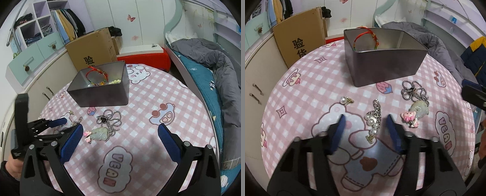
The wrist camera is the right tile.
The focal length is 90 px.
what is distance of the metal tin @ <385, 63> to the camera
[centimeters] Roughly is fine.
13 cm.
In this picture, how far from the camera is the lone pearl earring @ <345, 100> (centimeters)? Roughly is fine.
13 cm.
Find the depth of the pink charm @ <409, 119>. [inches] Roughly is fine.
5 in.
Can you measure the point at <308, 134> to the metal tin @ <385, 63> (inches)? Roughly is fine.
6 in.
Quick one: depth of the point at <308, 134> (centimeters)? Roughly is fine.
10 cm.
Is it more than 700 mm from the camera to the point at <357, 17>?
Yes.
